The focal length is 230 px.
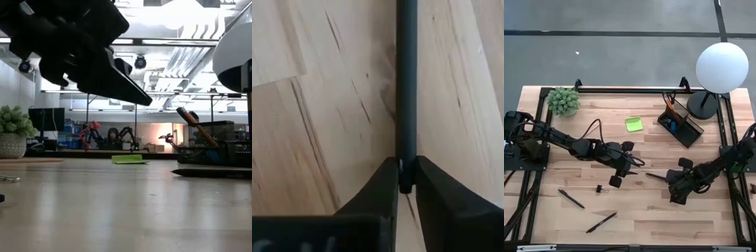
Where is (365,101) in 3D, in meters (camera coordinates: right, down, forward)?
(-0.005, -0.010, 0.091)

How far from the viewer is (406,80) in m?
0.090

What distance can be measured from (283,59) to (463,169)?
8.5 centimetres

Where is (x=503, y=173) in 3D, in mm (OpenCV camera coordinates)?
(55, 21, 98)

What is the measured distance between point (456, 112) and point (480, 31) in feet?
0.115

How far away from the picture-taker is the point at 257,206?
0.293 ft

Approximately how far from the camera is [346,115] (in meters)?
0.090

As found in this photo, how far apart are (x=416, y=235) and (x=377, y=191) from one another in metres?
0.041

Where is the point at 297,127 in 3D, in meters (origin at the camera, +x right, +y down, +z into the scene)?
(-0.031, 0.001, 0.089)

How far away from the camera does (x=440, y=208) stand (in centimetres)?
6.4

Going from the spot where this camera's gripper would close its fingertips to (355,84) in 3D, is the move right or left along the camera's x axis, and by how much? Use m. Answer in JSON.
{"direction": "left", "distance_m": 0.023}

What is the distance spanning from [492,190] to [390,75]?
6.7 centimetres

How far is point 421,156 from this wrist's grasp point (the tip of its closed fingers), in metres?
0.015

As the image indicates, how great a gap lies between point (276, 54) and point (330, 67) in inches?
0.80

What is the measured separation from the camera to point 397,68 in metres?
0.090

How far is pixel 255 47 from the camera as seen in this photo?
8.6 cm

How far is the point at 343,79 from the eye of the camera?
8.9 cm

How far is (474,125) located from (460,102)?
1.2cm

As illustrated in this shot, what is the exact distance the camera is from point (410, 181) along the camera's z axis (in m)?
0.092

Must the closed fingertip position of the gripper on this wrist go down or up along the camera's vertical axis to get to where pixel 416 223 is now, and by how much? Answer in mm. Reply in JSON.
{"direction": "down", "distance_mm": 23}

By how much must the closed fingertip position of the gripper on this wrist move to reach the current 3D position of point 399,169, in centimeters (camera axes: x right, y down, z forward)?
(-0.6, -0.1, -1.7)

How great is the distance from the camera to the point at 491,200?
9.8cm
